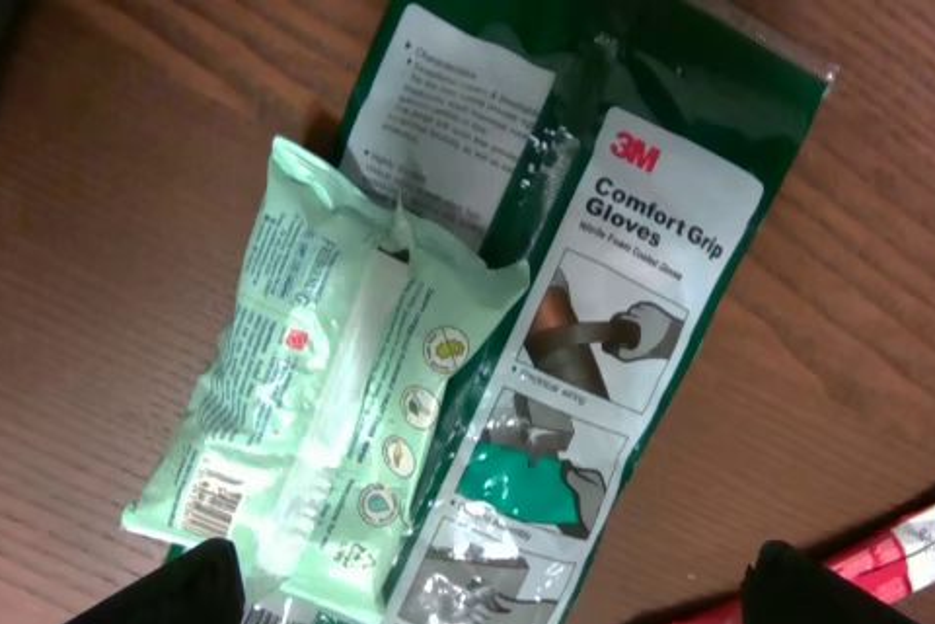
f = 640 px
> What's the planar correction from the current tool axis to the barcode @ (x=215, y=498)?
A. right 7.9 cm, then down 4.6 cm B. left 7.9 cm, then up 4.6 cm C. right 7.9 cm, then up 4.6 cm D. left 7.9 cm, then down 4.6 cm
D. left 7.9 cm, then down 4.6 cm
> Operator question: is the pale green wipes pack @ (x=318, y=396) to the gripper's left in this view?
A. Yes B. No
A. Yes
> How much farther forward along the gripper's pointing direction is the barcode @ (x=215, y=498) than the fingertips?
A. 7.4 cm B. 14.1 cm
A. 7.4 cm
